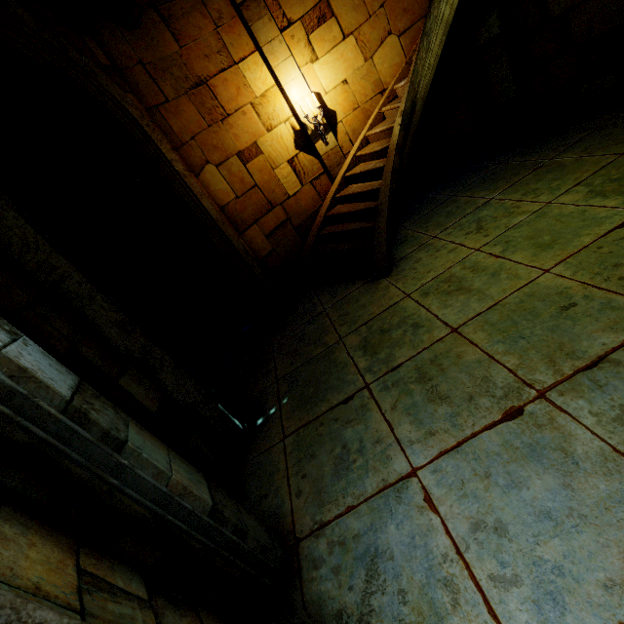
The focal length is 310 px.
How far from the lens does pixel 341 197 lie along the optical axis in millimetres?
6758

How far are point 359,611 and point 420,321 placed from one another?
275 centimetres

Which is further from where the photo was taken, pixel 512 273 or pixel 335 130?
pixel 335 130

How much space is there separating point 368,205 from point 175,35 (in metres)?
4.57

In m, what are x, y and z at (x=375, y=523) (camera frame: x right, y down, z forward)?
(0.47, 1.56, 2.30)

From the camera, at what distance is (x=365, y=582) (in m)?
2.05

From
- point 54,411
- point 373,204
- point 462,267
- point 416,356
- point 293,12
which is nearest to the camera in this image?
point 54,411

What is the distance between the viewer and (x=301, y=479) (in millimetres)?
2973

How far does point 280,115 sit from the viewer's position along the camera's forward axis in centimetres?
660

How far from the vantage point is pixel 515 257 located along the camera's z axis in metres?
3.73

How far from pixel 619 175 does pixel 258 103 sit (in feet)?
19.9

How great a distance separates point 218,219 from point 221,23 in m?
3.73

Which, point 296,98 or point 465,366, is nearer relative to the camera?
point 465,366

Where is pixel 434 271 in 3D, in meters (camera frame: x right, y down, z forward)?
(1.76, -0.58, 4.48)

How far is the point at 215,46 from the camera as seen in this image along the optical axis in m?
5.89

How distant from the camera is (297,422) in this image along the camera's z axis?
362 centimetres

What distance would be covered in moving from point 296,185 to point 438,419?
596cm

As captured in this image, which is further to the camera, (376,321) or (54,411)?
(376,321)

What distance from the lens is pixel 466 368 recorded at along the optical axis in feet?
9.54

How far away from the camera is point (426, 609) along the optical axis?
70.4 inches

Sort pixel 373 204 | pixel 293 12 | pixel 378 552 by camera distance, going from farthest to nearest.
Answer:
pixel 293 12
pixel 373 204
pixel 378 552

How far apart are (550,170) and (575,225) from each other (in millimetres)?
1923

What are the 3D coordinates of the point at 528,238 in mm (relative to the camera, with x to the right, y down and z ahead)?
(2692, -913, 3871)
